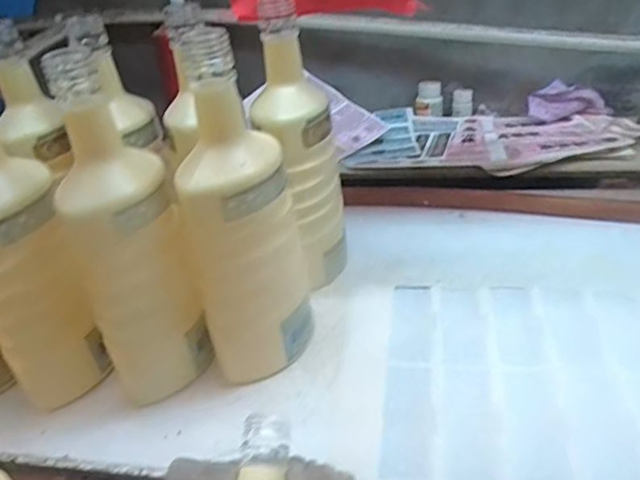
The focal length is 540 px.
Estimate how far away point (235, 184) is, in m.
0.351
